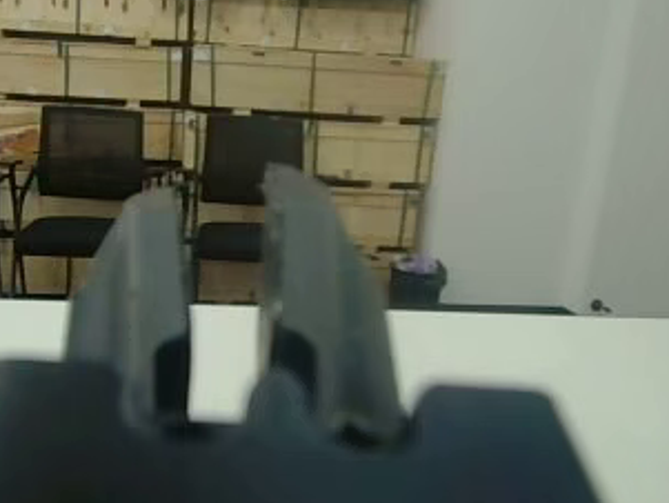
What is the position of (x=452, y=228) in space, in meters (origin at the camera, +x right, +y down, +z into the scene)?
(0.461, -0.093, 2.734)

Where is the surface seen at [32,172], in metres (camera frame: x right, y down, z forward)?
(-1.197, -0.317, 2.462)

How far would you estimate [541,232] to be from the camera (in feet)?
9.062

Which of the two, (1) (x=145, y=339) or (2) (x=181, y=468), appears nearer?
(2) (x=181, y=468)

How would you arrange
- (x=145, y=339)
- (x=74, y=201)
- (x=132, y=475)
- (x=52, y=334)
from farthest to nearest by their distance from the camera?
(x=74, y=201)
(x=52, y=334)
(x=145, y=339)
(x=132, y=475)

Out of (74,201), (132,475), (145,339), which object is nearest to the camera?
(132,475)

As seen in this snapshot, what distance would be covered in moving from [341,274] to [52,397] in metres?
0.042

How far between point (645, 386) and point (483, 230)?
7.182ft

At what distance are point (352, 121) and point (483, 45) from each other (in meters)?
0.571

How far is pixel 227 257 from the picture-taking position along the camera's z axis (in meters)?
2.271

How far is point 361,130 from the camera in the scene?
2.792 m

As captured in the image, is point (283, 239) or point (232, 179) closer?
point (283, 239)

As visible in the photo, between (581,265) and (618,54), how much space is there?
2.567 ft

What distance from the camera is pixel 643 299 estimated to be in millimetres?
2724

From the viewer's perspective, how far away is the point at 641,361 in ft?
2.079

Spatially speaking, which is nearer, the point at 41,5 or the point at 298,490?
the point at 298,490

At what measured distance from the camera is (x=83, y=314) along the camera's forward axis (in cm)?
8.3

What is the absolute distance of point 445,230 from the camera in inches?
108.02

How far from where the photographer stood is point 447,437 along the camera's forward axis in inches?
2.49

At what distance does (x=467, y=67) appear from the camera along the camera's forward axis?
101.45 inches

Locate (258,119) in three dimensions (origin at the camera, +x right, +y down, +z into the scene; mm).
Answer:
(-305, -536, 2640)

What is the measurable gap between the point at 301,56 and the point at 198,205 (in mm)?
762

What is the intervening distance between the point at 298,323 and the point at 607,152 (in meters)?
2.735
